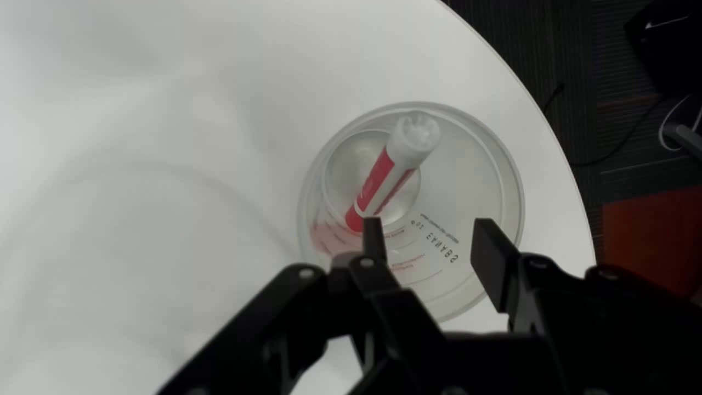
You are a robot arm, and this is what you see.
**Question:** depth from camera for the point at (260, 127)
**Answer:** About 25.4 cm.

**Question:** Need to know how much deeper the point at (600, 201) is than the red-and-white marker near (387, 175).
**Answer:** That's about 92.1 cm.

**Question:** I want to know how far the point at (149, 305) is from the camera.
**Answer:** It's about 27.0 cm away.

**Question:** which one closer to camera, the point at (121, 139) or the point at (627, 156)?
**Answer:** The point at (121, 139) is the nearer one.

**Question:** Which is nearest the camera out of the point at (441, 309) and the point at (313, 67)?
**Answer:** It's the point at (441, 309).

